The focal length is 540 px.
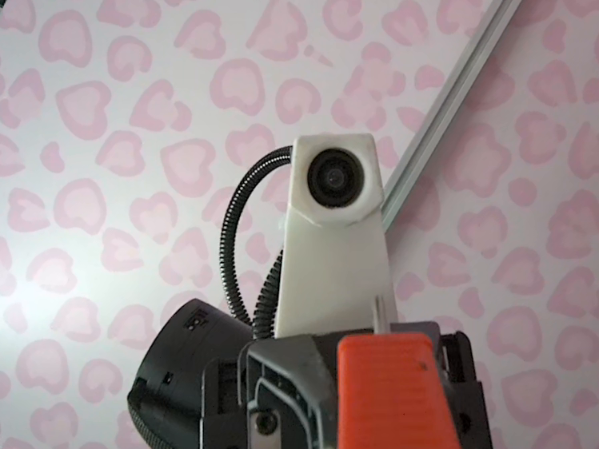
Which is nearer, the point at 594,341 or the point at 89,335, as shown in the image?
the point at 594,341

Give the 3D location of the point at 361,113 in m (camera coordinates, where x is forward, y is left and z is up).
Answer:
(0.672, -0.083, 0.133)

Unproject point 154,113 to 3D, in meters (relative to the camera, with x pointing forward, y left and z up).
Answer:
(0.728, 0.177, 0.136)

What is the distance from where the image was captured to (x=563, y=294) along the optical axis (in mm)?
645

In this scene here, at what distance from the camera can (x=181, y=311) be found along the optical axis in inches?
11.31

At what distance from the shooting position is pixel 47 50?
74.6 centimetres

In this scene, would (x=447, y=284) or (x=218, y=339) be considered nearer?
(x=218, y=339)

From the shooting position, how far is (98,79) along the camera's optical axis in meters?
0.737

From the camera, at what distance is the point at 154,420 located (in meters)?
0.286

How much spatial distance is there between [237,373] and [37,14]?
0.686 m

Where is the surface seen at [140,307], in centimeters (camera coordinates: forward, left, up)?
(75.7, 19.6, -9.9)

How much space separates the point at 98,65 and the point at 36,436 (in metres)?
0.460

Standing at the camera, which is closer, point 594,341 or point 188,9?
point 594,341

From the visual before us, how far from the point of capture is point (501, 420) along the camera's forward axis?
0.680m

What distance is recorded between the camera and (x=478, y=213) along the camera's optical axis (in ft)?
2.156

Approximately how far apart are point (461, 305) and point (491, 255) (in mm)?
73

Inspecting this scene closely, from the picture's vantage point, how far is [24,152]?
76.7 centimetres

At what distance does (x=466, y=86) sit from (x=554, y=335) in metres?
0.319

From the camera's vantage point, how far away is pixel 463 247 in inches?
26.23

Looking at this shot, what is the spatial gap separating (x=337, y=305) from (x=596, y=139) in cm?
54.9

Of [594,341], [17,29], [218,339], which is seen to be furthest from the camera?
[17,29]

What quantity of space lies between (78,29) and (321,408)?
0.727m

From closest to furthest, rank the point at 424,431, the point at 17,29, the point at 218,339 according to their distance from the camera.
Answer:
1. the point at 424,431
2. the point at 218,339
3. the point at 17,29
